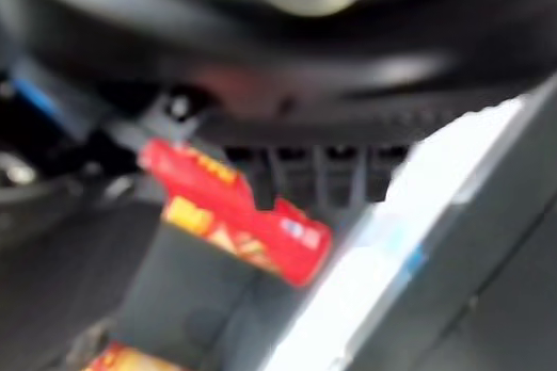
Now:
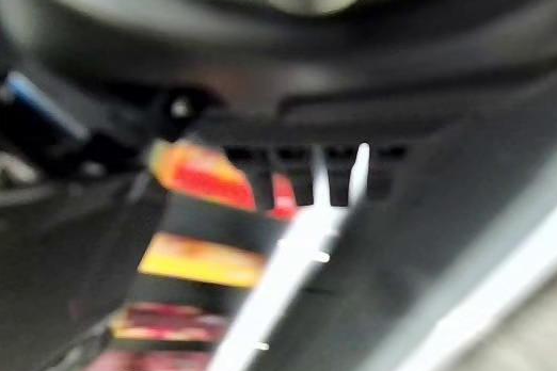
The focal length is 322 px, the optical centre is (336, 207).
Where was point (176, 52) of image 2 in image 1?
on the gripper
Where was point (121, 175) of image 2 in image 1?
on the gripper
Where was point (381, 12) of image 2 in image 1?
on the gripper
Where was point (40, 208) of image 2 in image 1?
on the gripper
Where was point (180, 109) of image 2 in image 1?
on the gripper
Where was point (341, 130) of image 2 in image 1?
on the gripper
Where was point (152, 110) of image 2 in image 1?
on the gripper
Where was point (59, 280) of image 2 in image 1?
on the gripper
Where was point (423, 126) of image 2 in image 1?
on the gripper
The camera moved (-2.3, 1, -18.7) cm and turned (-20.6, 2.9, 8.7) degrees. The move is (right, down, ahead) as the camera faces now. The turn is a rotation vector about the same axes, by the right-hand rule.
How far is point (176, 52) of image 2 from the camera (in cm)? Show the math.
In image 1: it moves with the camera, so can't triangulate
Depth: about 4.9 cm
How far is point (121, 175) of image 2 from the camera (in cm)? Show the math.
In image 1: it moves with the camera, so can't triangulate
Depth: about 7.0 cm
